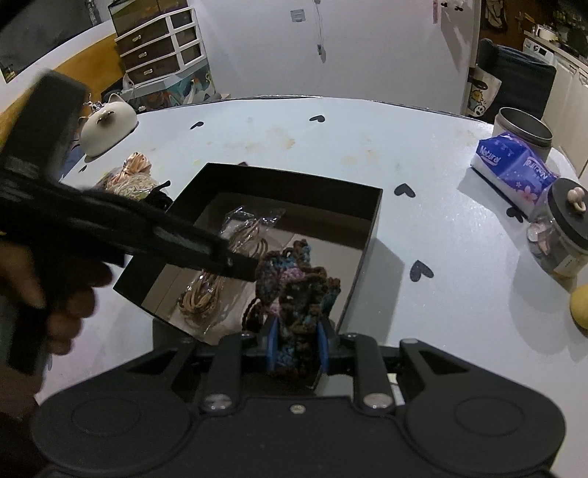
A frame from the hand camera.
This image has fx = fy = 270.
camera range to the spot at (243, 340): 9.0 cm
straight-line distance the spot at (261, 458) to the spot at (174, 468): 1.6 cm
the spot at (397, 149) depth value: 36.7 cm
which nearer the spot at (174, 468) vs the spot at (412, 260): the spot at (174, 468)
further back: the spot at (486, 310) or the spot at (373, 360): the spot at (486, 310)
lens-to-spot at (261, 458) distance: 3.9 cm
